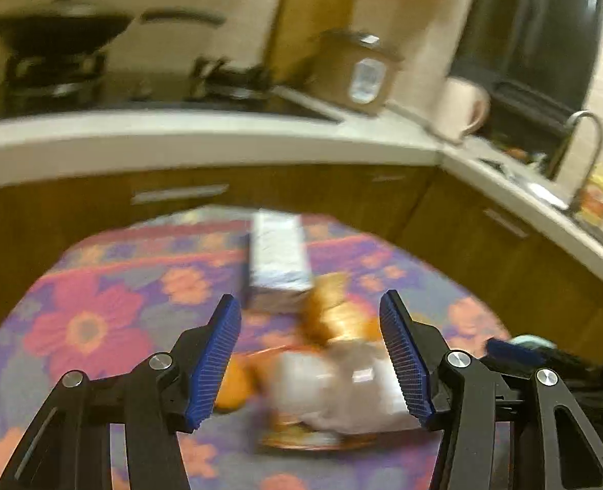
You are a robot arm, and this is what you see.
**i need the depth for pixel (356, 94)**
about 81.0 centimetres

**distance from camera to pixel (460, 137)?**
about 97.1 centimetres

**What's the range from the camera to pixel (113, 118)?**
about 33.2 centimetres

